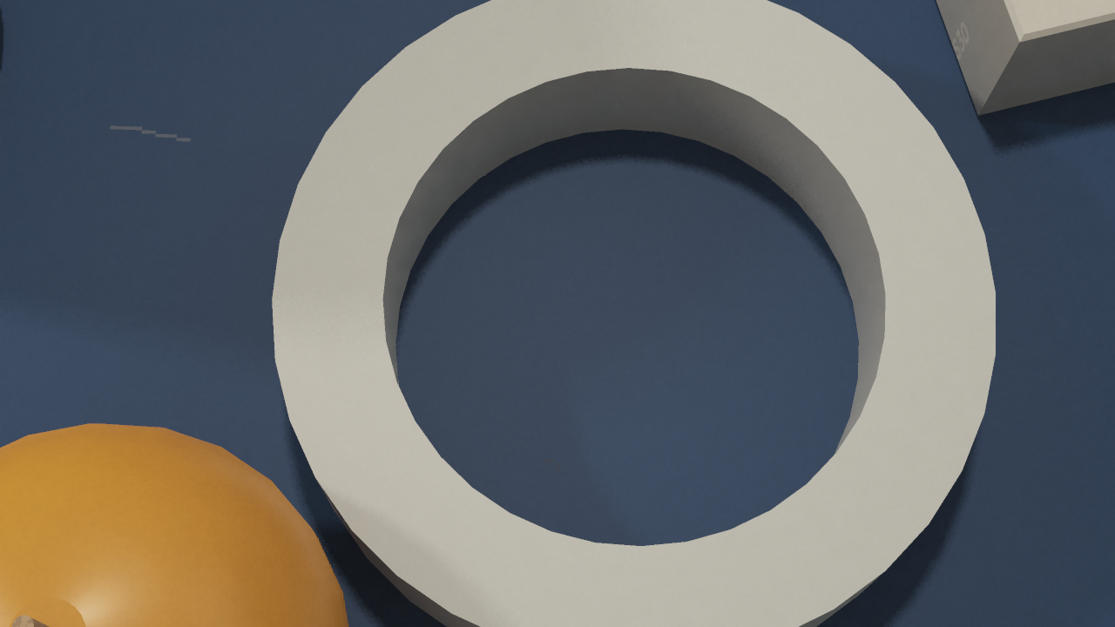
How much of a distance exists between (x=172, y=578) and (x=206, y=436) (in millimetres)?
68

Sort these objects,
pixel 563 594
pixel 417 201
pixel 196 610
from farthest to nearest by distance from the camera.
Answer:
pixel 417 201, pixel 563 594, pixel 196 610

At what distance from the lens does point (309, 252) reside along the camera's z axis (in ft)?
0.88

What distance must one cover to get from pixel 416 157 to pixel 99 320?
0.06m

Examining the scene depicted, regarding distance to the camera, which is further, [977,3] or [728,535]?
[977,3]

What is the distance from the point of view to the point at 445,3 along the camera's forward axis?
1.014 feet

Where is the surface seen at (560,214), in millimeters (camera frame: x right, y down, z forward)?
(1, -17, 297)

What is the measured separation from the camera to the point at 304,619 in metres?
0.23

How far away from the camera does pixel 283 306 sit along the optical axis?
0.27 m

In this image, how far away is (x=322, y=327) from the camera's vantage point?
0.871 ft

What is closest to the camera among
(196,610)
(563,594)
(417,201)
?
(196,610)

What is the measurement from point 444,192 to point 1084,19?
0.10 m

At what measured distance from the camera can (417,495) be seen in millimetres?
258

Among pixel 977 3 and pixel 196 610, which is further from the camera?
pixel 977 3

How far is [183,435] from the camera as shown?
0.809 ft

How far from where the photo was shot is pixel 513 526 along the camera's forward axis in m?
0.26

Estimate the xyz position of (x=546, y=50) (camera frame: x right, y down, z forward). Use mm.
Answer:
(-2, -42, 280)

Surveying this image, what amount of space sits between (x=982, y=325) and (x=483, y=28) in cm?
9.0

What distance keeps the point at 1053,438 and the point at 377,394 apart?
11.0 centimetres

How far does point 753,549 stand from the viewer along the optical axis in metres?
0.26

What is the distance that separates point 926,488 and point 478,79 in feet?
0.30

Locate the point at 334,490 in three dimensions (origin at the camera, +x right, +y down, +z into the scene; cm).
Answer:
(-3.2, 2.6, 25.8)
